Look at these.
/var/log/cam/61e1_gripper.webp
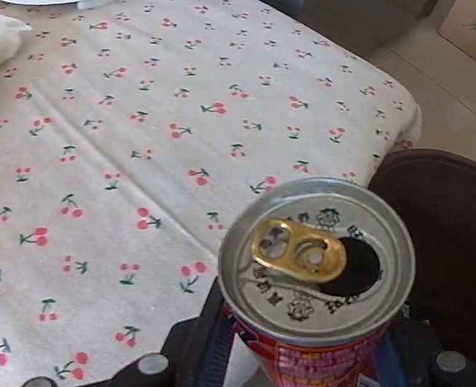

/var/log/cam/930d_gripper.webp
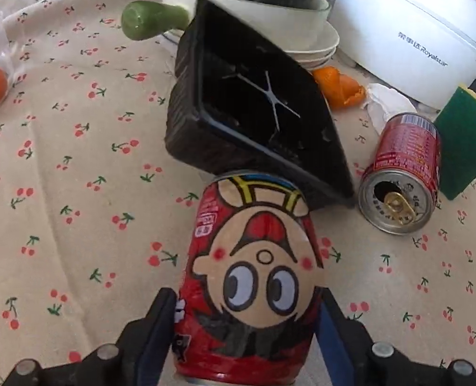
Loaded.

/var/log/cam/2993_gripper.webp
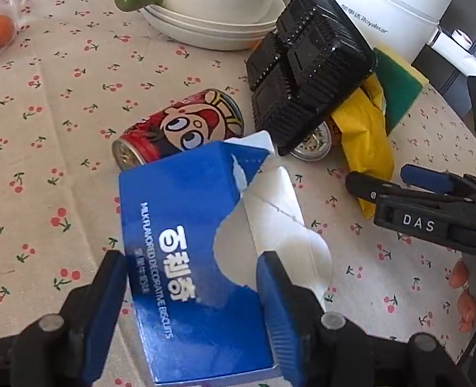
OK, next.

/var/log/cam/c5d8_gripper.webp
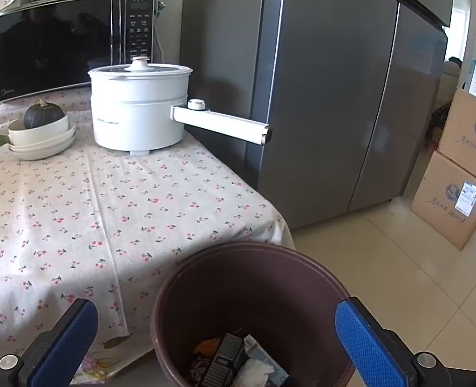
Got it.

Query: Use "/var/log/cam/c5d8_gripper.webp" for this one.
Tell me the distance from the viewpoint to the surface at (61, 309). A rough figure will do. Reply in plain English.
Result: It's about 277 mm away.
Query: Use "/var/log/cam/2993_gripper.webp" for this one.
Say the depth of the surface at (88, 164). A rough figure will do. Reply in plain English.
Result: The depth is 222 mm.
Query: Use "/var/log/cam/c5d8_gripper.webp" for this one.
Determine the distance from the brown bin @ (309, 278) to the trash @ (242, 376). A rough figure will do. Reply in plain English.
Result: They're about 211 mm apart.
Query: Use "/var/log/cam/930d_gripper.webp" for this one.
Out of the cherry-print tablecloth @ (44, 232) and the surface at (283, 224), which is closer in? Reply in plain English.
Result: The surface at (283, 224), by the look of it.
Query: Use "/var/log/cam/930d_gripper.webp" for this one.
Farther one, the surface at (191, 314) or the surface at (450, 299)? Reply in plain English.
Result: The surface at (450, 299) is more distant.
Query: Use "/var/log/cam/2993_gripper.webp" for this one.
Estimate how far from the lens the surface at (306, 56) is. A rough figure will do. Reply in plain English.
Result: That's 212 mm.
